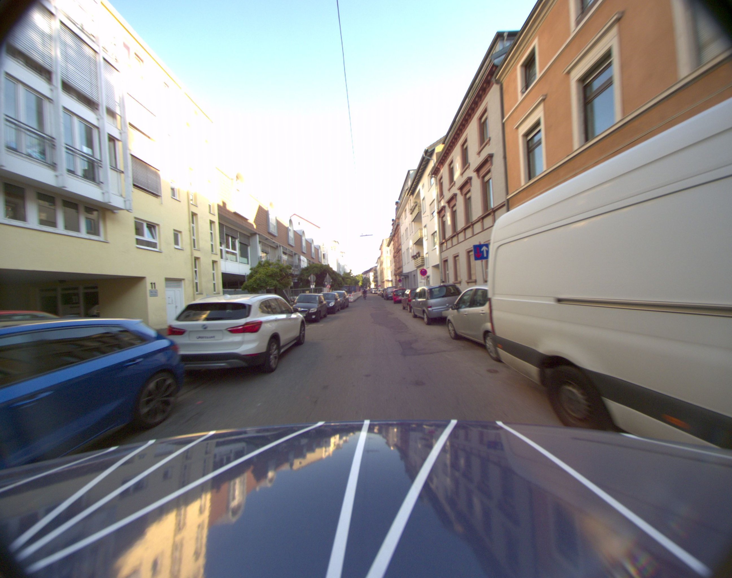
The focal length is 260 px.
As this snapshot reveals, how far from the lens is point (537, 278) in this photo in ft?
9.22

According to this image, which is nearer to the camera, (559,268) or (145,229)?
(559,268)

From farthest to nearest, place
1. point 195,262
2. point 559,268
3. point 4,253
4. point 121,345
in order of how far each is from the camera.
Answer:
point 195,262 > point 4,253 > point 121,345 > point 559,268

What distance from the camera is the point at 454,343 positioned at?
738cm

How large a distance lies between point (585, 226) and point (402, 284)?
40232 mm

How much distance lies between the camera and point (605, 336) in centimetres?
204

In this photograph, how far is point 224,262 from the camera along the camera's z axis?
68.5 ft

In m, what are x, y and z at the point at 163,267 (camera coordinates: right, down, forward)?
(-10.68, -1.27, 13.44)

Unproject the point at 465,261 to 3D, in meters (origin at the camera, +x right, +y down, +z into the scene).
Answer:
(6.10, -1.88, 15.98)

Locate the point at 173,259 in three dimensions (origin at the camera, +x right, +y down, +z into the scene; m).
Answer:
(-10.71, -1.77, 14.21)

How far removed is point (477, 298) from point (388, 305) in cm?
1834

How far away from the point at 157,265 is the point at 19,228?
5113 millimetres

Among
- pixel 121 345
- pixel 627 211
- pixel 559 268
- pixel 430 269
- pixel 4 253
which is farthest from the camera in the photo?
pixel 430 269

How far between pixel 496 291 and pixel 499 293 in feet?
0.34

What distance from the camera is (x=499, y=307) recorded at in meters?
3.62

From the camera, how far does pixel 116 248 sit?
10998 millimetres

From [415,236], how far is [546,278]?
29.3m

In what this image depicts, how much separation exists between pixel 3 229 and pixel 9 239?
30 centimetres

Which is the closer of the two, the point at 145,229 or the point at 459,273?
the point at 145,229

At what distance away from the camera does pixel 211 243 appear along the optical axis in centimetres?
1812

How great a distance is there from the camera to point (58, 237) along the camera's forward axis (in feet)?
29.1

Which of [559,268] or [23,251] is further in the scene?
[23,251]

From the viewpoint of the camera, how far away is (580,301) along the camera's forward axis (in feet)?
7.46
